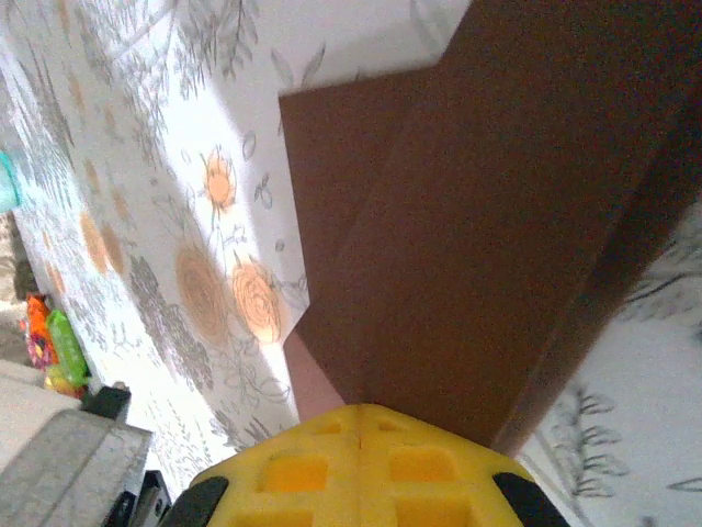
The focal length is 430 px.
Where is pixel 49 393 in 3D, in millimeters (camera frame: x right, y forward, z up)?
(-78, 108, -33)

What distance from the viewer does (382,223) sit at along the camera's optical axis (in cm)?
7.7

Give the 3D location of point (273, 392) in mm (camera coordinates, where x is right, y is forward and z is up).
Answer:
(-27, 144, -44)

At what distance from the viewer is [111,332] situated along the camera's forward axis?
0.988 feet

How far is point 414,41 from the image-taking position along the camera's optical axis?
2.76 inches

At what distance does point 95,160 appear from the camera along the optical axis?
21.3 cm

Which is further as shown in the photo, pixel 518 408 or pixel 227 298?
pixel 227 298

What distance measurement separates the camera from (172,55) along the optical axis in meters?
0.13

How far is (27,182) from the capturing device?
0.38 metres

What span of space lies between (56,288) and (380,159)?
18.53 inches

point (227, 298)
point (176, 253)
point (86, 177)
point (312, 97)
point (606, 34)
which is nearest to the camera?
point (606, 34)

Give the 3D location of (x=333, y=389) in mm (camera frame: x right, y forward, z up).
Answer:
(-5, 99, -29)

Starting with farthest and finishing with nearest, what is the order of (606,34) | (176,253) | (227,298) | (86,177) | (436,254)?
(86,177)
(176,253)
(227,298)
(436,254)
(606,34)

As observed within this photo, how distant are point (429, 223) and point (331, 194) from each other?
0.03 metres

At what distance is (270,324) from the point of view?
132 millimetres

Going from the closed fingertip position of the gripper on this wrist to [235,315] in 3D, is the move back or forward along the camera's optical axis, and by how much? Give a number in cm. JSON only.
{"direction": "forward", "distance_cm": 5.5}

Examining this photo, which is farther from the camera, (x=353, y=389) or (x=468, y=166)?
(x=353, y=389)

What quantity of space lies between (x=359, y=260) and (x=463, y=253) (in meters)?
0.02

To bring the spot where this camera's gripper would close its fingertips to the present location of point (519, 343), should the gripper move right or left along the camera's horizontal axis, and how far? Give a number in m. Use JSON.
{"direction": "right", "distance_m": 0.023}

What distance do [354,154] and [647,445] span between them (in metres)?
0.07

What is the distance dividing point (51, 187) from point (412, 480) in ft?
1.13

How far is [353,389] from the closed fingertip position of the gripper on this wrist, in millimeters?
8

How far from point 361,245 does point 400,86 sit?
29 millimetres

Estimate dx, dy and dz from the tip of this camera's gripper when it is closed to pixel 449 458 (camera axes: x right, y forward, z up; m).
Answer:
(0.014, -0.024, 0.004)

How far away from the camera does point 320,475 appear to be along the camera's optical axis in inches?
2.78

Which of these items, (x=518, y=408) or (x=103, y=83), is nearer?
(x=518, y=408)

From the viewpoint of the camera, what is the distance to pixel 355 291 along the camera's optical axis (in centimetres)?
8.6
